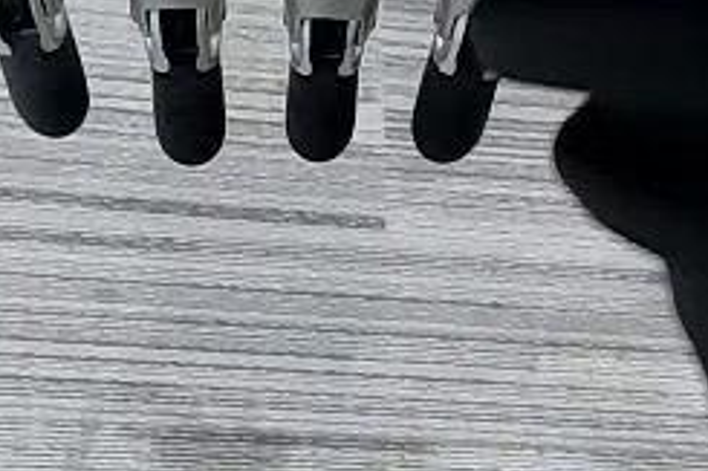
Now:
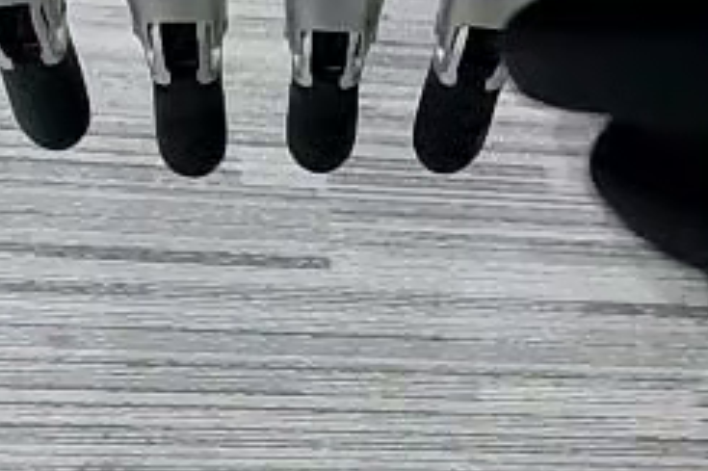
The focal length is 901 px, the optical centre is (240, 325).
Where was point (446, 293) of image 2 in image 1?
[506, 258]
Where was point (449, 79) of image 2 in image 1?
on the gripper
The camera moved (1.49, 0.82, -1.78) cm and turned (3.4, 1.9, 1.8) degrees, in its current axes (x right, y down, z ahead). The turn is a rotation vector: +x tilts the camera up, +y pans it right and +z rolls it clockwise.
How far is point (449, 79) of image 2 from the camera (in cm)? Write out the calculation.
In image 1: it moves with the camera, so can't triangulate
Estimated depth ≈ 17.1 cm
